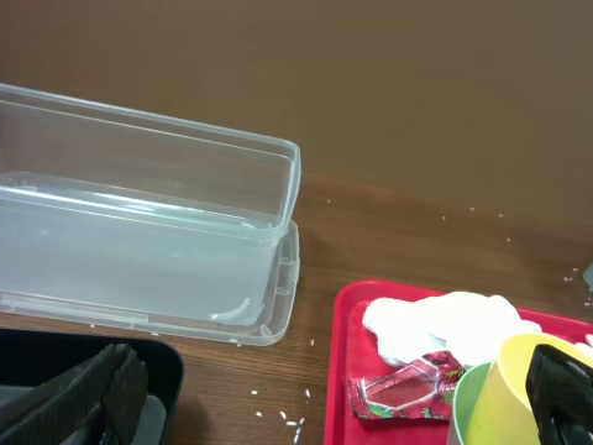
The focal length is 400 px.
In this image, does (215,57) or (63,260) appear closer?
(63,260)

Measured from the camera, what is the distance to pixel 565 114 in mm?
537

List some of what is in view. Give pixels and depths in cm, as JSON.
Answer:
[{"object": "wrapper", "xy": [404, 386], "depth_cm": 28.3}, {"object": "tub", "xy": [115, 210], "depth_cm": 25.9}]

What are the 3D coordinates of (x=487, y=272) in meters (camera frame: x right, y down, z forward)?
(0.228, 0.060, 0.459)

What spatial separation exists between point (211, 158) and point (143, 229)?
18.3 cm

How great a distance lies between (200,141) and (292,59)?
0.660 feet

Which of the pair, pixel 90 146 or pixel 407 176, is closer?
pixel 90 146

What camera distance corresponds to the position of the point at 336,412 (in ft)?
0.862

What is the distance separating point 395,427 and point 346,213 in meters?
0.300

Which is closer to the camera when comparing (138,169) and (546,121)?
(138,169)

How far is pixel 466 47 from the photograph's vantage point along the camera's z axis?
0.508 m

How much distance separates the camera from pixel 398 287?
1.250 ft

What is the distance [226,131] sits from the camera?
418 millimetres

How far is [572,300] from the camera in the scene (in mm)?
435

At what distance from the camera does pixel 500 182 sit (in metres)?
0.598

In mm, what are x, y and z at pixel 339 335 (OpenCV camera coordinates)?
(35, 91, 321)

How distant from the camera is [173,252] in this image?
0.282 m

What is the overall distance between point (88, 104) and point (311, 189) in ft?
0.925
